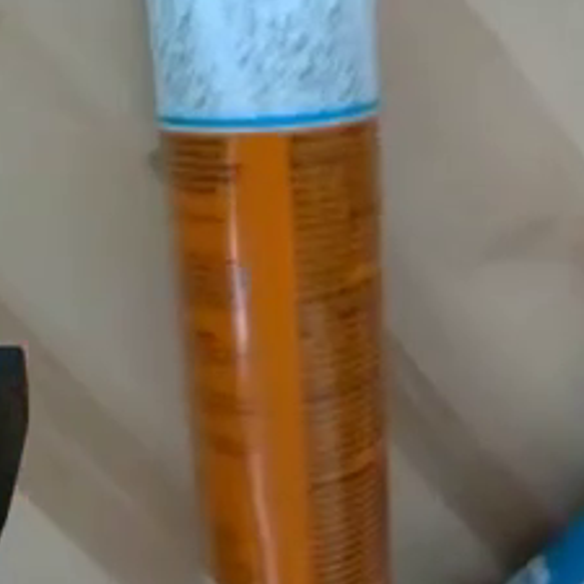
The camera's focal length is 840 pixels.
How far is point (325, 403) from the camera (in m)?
0.186
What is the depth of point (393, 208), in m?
0.222
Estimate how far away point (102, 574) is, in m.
0.250
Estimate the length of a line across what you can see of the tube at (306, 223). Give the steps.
True size ≈ 4.3 cm
Edge pixels: (177, 231), (377, 220)
Size in the image = sqrt((377 - 177)^2 + (231 - 220)^2) = 200 px
